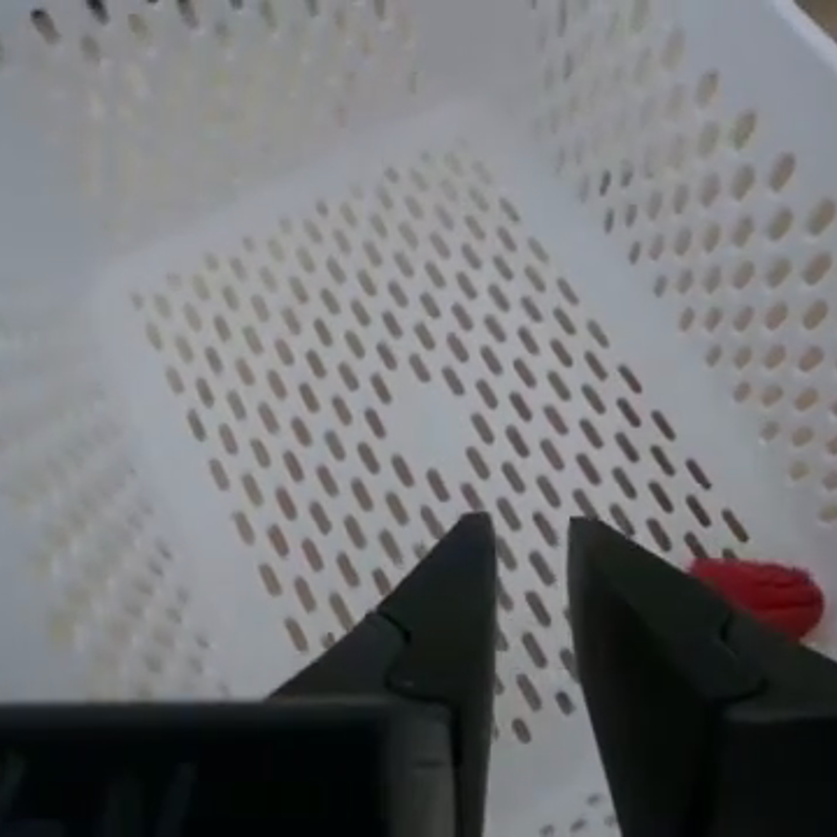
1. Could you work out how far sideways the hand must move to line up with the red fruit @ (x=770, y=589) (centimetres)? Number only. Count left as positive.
-5.4
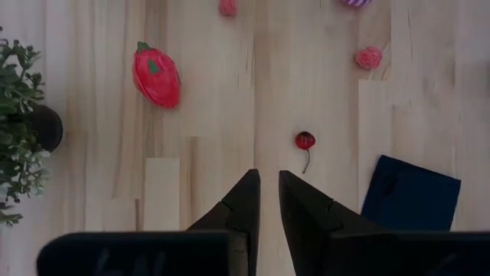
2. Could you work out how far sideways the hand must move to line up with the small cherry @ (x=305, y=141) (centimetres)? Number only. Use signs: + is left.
-6.1
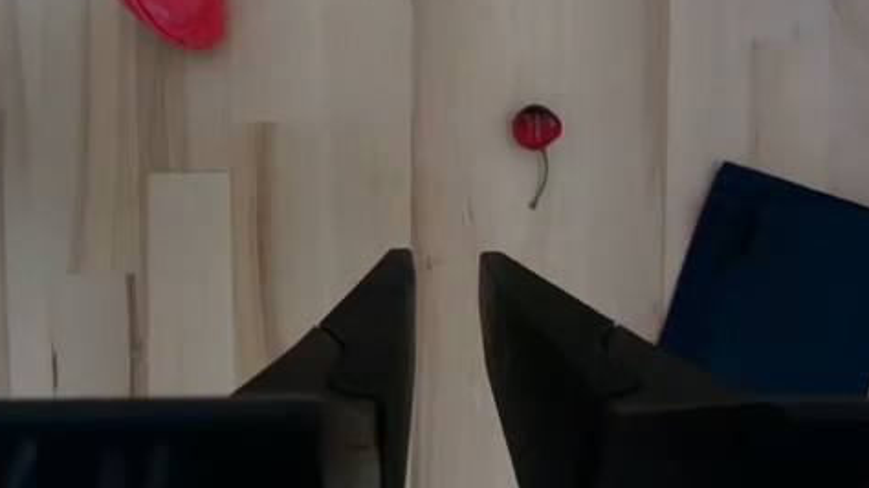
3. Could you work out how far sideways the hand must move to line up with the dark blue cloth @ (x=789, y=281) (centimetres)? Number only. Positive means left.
-20.1
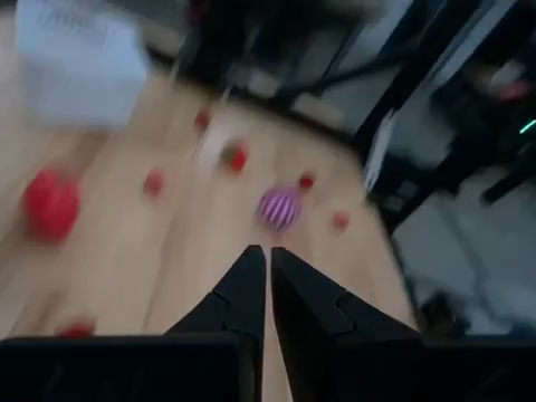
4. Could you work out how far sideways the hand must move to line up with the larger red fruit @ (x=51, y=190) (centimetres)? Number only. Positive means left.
17.3
